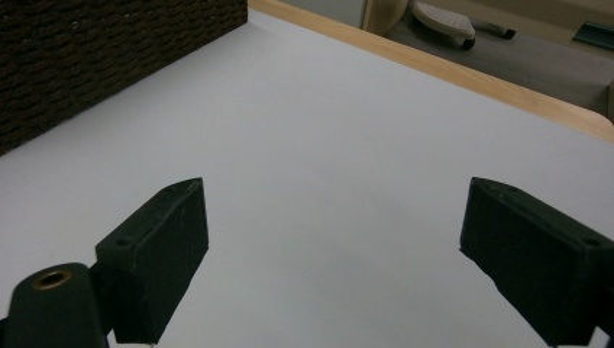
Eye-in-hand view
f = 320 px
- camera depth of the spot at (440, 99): 15.2in
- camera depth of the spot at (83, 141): 12.1in
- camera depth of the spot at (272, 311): 8.5in
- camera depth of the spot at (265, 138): 12.8in
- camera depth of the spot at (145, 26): 13.7in
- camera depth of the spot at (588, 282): 2.5in
